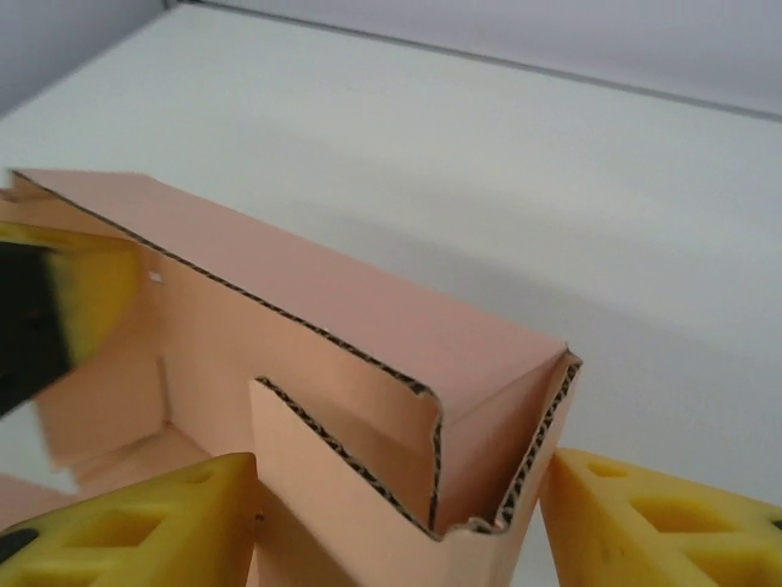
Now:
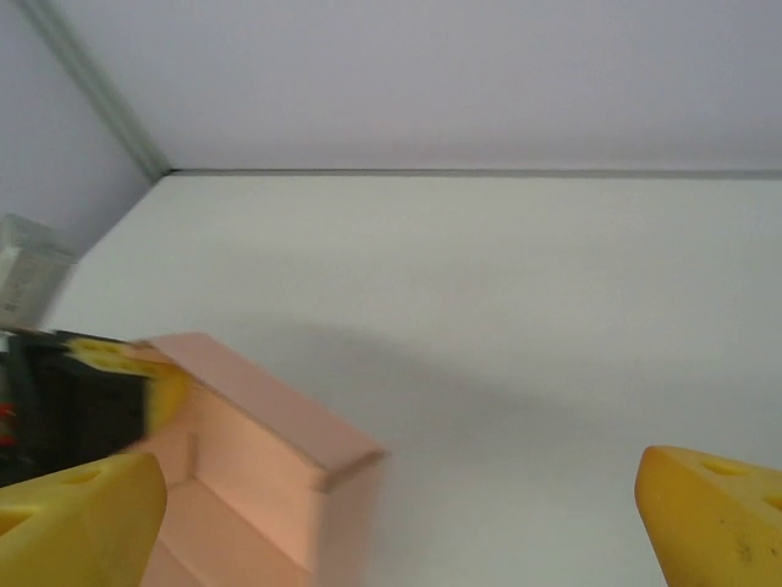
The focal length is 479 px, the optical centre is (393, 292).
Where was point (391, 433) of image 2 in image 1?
hidden
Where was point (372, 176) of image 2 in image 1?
[455, 55]
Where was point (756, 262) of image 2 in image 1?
out of view
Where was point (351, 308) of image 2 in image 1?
[405, 215]
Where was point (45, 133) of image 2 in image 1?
out of view
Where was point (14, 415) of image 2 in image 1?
moved
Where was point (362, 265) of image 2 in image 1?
[427, 163]
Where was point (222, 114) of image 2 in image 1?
out of view
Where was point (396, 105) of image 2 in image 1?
out of view
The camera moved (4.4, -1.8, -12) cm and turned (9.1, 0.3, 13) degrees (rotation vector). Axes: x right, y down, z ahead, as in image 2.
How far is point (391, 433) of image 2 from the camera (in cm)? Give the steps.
Same point in image 1: hidden, so can't triangulate
Estimated depth ≈ 38.3 cm
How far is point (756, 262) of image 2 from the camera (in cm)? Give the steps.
Same point in image 1: out of view, so can't triangulate
Estimated depth ≈ 40.9 cm
